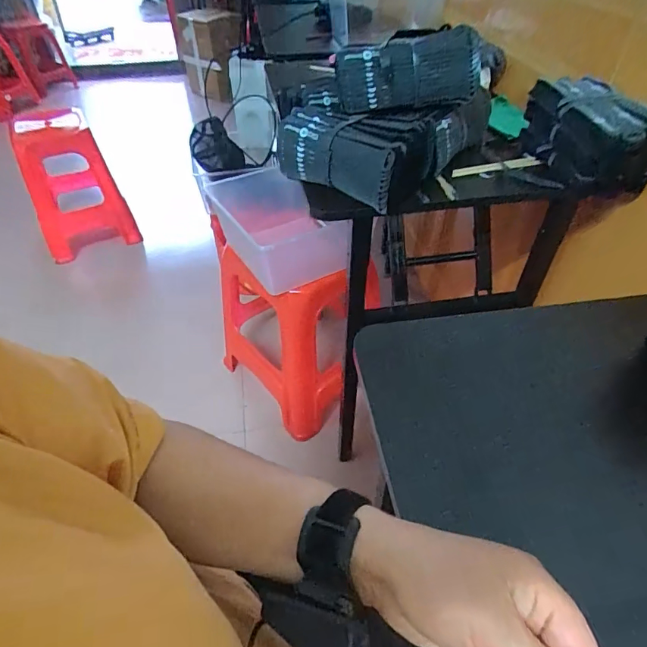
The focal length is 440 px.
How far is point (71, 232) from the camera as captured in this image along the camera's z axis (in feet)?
5.57

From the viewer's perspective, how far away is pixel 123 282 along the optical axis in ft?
5.81

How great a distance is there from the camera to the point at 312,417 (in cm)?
110.2

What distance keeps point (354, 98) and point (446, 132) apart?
0.480 feet

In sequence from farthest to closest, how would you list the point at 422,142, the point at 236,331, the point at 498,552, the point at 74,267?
the point at 74,267, the point at 236,331, the point at 422,142, the point at 498,552

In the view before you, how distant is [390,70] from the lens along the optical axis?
0.63 meters

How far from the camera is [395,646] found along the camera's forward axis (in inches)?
16.35

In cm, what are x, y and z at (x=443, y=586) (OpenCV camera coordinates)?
(6.3, 13.7, 23.0)

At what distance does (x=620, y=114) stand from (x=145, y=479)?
2.386 feet

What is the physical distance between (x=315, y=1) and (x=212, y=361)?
134.9 cm

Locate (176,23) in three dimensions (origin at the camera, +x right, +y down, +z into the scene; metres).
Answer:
(-0.794, -1.620, 2.371)

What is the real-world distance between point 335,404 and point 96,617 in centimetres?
94.2

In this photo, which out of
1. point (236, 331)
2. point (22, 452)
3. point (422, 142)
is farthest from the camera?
point (236, 331)

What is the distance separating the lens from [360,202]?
0.63 meters

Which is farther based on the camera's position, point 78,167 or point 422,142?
point 78,167

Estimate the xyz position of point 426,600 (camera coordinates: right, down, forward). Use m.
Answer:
(0.054, 0.145, 0.231)

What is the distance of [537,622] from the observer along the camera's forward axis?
0.747ft

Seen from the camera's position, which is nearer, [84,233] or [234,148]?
[234,148]

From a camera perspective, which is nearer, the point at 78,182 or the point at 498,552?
the point at 498,552

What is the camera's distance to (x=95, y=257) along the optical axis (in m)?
1.73

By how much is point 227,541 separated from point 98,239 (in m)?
1.68

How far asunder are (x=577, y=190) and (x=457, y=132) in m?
0.20

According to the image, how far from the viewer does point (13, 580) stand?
0.511 feet
